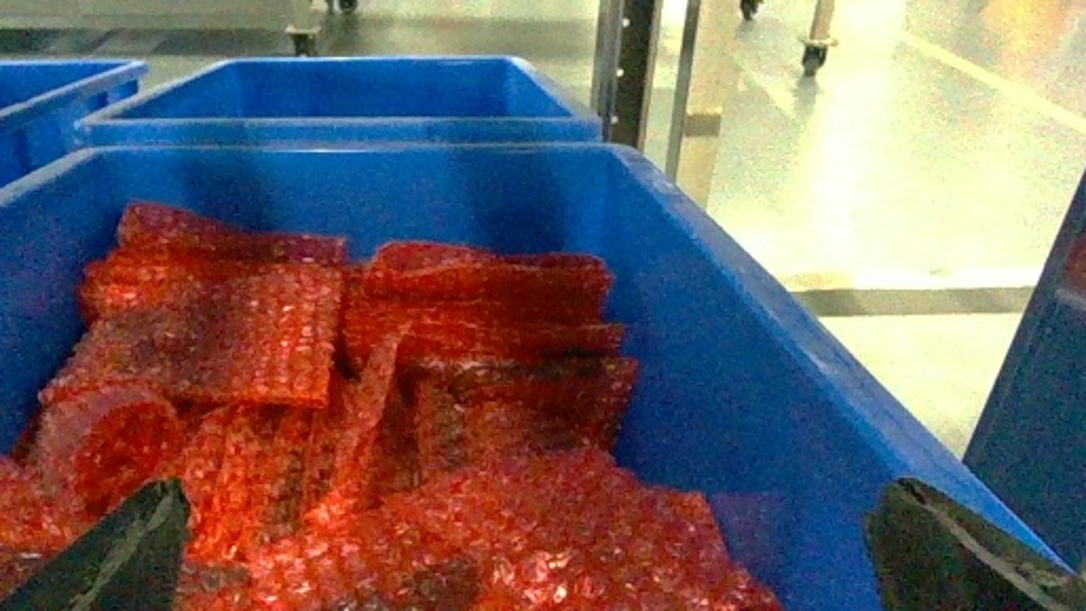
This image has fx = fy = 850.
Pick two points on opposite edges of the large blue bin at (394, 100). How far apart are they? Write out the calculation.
Physical size ≈ 34.5 cm
Endpoints: (123, 102), (569, 99)
Apparent size = sqrt((569 - 123)^2 + (102 - 99)^2) = 446 px
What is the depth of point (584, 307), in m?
0.473
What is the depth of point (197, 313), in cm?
44.9
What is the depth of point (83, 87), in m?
0.799
